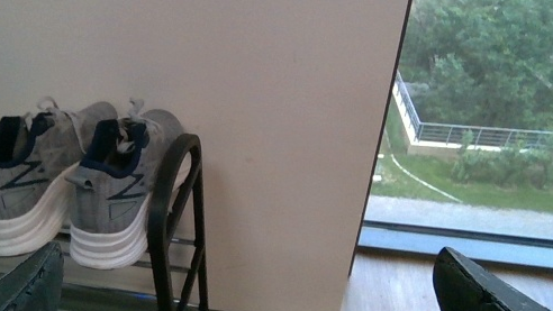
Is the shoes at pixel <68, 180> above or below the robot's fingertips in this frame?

The shoes at pixel <68, 180> appears above the robot's fingertips in the frame.

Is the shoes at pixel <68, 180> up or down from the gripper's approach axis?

Move the gripper down.

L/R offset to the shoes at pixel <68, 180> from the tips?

Best guess: 14.0 centimetres left.

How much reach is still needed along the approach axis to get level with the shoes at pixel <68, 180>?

26.4 centimetres from the fingertips.

